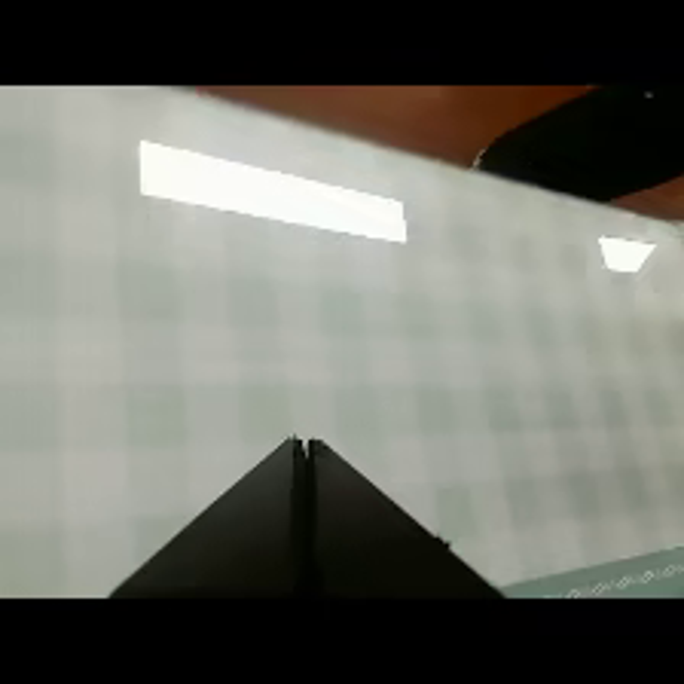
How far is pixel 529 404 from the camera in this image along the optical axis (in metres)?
0.64

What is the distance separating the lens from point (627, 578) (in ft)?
2.08

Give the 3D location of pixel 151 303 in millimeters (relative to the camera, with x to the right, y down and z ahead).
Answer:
(-109, -33, 476)

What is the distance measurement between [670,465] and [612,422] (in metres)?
0.09

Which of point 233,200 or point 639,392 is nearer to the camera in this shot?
point 233,200

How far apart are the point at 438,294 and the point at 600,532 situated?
250 millimetres

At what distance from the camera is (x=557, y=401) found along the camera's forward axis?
0.66 metres

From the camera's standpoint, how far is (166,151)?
0.52 meters

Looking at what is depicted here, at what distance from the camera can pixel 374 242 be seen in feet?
1.98

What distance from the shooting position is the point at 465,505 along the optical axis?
564 millimetres

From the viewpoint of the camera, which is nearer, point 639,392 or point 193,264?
point 193,264

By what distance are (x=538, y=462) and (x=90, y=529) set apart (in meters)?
0.38

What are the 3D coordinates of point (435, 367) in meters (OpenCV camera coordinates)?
(0.094, 0.011, 0.595)

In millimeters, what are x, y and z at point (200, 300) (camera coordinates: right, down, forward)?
(-80, -36, 497)

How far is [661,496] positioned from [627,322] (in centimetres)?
18.3

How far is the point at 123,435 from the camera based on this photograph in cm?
43.9

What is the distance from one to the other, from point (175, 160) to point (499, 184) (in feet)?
1.14

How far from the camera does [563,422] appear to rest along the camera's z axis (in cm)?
65.9

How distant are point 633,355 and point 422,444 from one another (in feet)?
1.04

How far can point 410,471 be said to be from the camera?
1.793 ft
